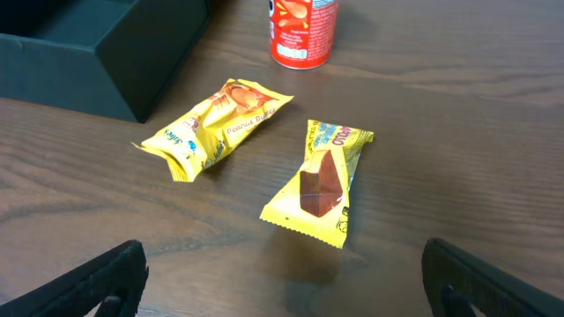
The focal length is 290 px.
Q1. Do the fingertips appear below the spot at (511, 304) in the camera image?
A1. No.

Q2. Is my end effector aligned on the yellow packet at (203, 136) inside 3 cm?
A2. no

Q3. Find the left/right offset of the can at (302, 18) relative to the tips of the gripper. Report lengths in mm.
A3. 19 mm to the right, more or less.

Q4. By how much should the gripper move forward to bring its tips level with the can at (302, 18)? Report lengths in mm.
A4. Approximately 208 mm.

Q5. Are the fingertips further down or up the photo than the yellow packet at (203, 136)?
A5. In the photo, the fingertips appear further down.

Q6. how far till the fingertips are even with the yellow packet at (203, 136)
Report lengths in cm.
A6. 12.4 cm in the pointing direction.

